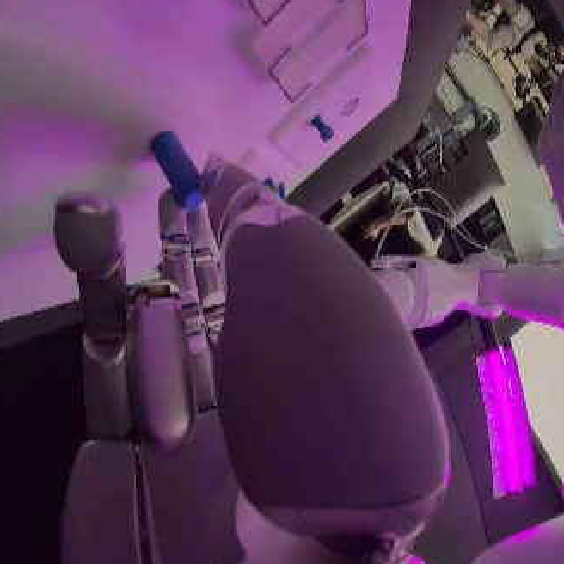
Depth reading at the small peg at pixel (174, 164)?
10.7 centimeters
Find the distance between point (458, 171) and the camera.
114.5 centimeters
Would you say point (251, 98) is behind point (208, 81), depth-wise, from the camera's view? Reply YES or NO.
YES
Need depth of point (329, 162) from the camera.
35.2 centimeters
